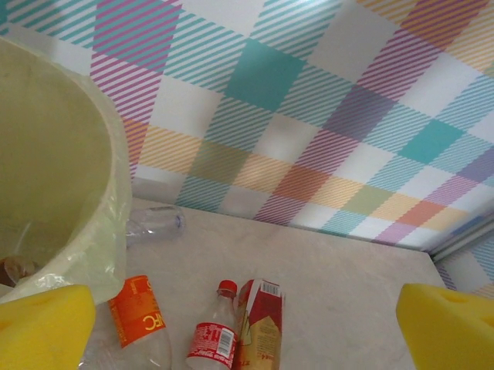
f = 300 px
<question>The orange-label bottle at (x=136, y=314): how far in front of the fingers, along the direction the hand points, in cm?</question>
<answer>20.3</answer>
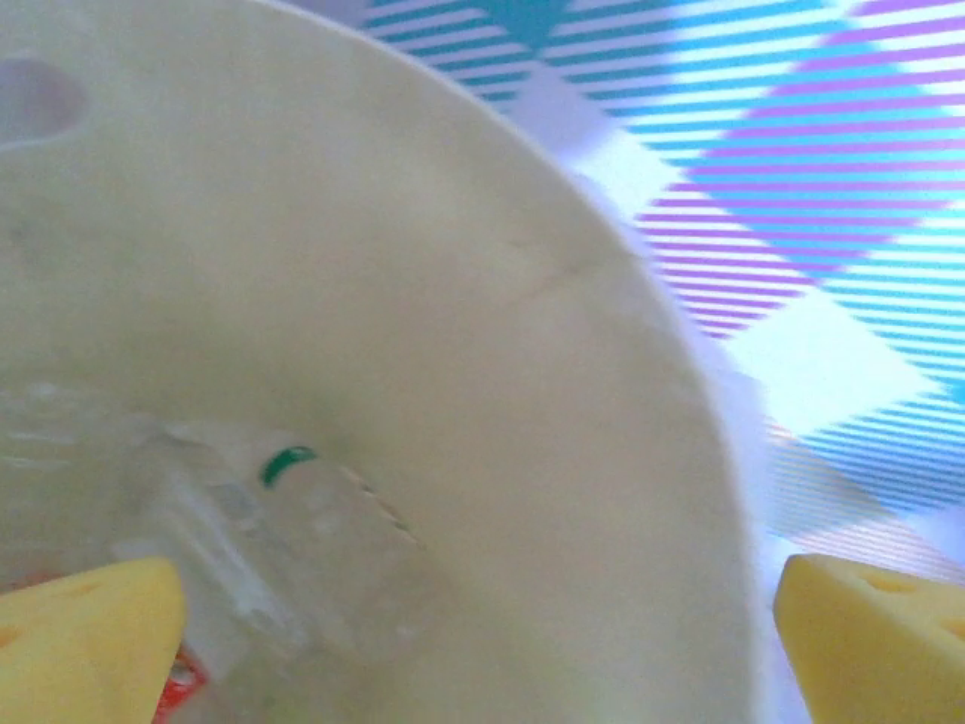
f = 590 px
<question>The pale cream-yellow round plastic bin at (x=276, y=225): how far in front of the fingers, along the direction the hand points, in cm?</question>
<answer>15.7</answer>
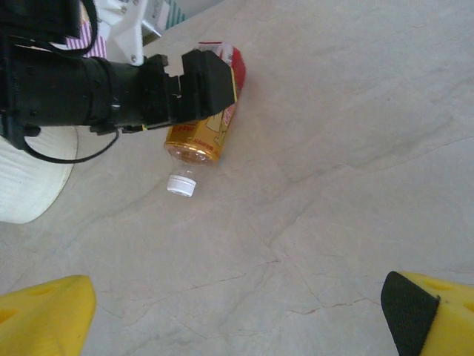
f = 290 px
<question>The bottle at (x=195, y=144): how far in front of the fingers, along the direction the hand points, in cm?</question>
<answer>23.1</answer>
